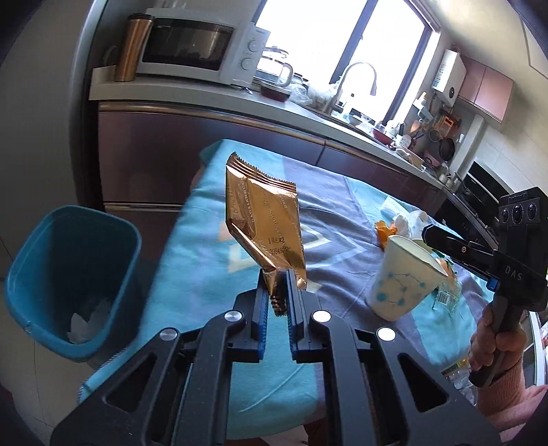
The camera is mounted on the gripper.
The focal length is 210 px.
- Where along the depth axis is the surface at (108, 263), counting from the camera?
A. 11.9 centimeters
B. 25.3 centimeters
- B. 25.3 centimeters
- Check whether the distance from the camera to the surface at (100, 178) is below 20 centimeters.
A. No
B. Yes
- A. No
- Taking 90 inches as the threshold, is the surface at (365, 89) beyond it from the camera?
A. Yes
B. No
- B. No
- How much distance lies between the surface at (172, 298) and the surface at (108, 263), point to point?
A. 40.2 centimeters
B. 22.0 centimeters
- B. 22.0 centimeters
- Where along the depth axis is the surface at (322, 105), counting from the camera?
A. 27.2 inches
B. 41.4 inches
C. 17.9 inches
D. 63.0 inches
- B. 41.4 inches
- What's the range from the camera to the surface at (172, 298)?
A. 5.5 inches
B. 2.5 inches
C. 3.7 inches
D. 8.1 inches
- A. 5.5 inches
